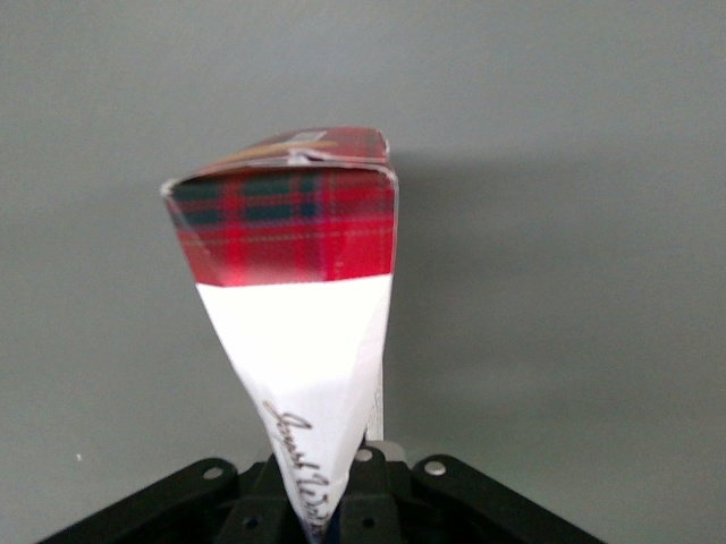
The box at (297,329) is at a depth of 74 mm.
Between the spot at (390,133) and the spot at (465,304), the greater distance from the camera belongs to the spot at (465,304).
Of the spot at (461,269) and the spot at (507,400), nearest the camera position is the spot at (461,269).
